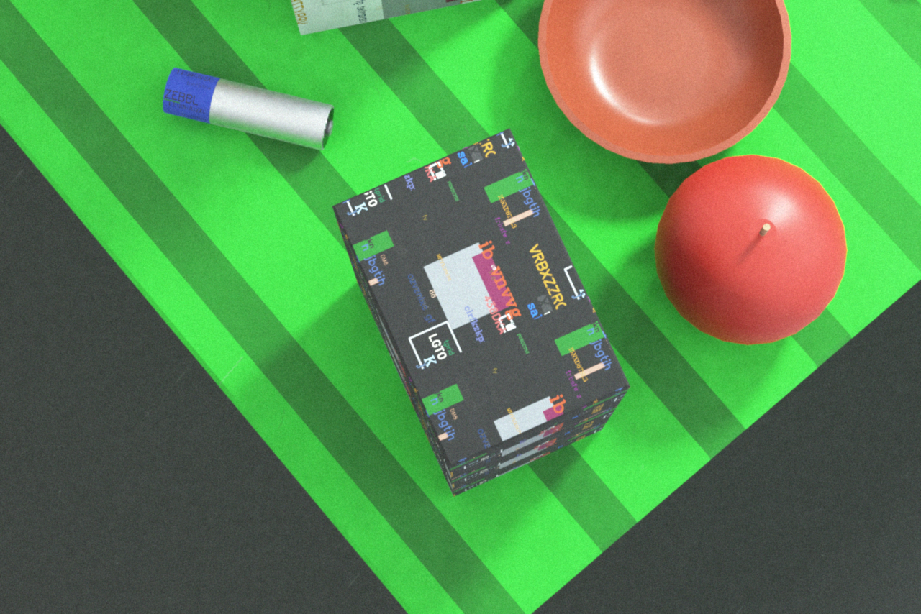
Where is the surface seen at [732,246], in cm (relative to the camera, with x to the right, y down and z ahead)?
(9.8, -2.2, 72.3)

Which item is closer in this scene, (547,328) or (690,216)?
(547,328)

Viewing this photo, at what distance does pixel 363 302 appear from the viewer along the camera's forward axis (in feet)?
2.580

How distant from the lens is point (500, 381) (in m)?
0.636

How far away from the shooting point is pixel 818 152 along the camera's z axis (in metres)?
0.795

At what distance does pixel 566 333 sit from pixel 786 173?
0.142 meters

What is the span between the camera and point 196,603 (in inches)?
54.31

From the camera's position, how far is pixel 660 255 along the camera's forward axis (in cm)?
74.7

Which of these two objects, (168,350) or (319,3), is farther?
(168,350)

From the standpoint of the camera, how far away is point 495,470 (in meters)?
0.735

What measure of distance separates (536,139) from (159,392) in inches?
26.17

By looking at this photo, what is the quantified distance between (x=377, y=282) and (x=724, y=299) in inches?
5.93

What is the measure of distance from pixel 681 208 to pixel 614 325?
66 mm

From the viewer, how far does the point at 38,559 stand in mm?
1385

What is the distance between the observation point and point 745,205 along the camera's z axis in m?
0.726

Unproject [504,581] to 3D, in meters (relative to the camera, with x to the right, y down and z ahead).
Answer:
(0.017, 0.105, 0.769)

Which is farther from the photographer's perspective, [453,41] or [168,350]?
[168,350]
